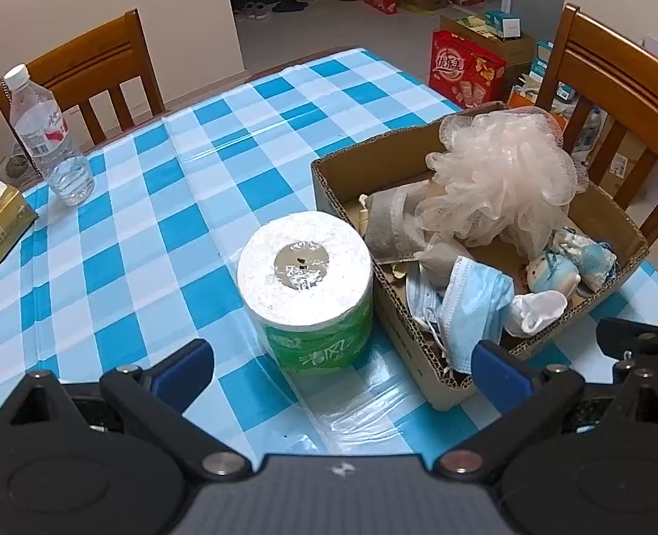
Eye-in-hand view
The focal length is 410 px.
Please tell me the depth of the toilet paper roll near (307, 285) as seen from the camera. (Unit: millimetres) 280 mm
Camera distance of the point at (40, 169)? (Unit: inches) 17.4 in
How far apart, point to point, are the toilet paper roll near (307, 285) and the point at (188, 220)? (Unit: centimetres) 25.1 cm
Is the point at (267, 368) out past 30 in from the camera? no
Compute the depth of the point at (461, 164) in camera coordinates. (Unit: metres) 0.323 m
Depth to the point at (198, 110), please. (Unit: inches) 24.2 in
